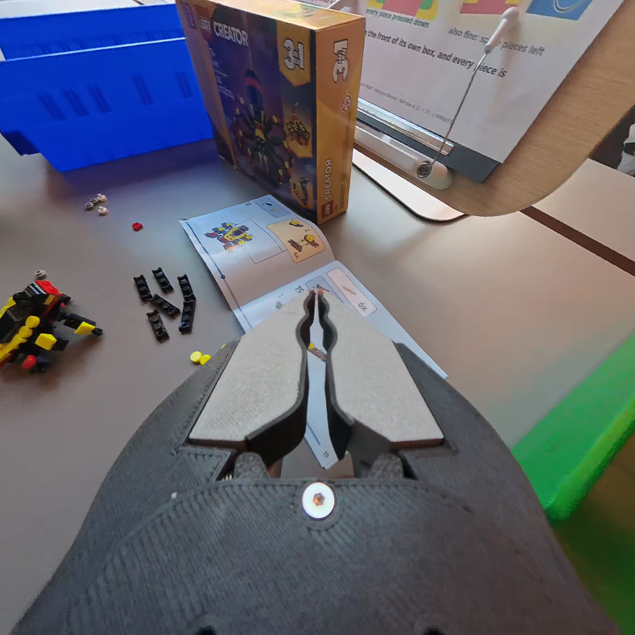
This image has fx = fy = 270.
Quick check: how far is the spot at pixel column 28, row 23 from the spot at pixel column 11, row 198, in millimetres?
268

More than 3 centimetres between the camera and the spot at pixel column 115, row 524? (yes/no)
yes

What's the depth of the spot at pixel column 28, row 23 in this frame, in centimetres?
35.6

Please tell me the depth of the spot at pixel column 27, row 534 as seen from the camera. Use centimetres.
13.7

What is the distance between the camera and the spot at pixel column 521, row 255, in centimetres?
25.1

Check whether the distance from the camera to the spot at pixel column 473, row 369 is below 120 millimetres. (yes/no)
no

